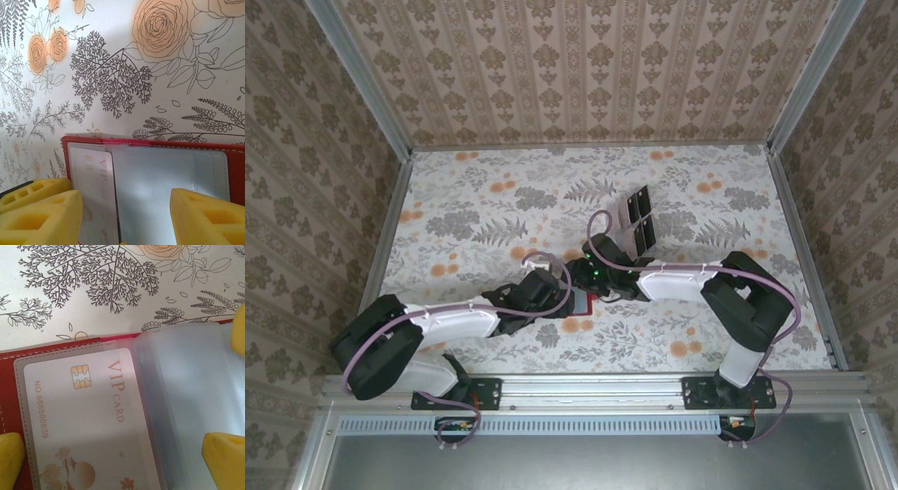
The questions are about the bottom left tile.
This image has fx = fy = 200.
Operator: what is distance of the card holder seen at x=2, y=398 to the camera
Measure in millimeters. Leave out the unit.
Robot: 95
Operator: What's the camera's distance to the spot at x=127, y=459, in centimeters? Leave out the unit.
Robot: 10
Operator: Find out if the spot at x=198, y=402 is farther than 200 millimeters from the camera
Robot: no
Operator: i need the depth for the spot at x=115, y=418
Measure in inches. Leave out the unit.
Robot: 4
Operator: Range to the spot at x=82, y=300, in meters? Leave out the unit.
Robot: 0.11
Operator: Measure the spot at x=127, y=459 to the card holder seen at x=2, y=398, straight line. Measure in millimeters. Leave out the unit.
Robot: 69
